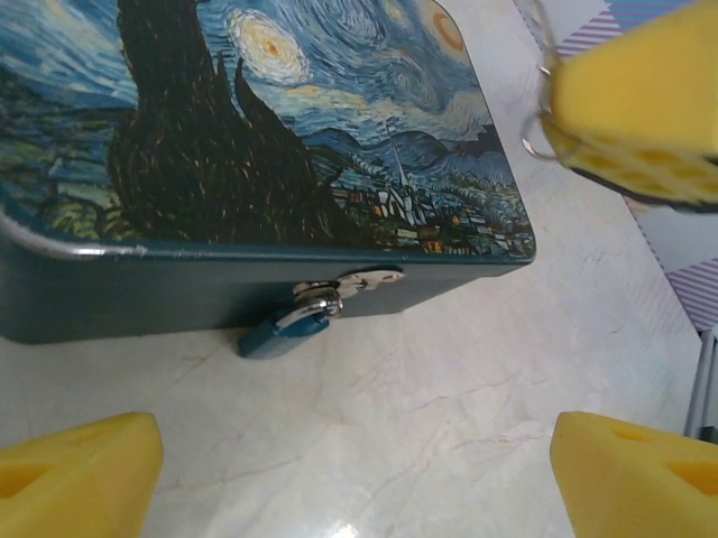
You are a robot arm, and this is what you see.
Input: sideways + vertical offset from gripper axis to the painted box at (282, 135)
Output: 1.8 centimeters to the left; 5.5 centimeters up
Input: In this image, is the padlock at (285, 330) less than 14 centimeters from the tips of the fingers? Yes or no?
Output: yes
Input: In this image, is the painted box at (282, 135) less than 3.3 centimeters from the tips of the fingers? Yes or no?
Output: no
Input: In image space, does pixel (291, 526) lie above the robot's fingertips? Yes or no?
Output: no
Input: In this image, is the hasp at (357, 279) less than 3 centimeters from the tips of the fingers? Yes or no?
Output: no
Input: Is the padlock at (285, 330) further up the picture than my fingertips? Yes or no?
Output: yes
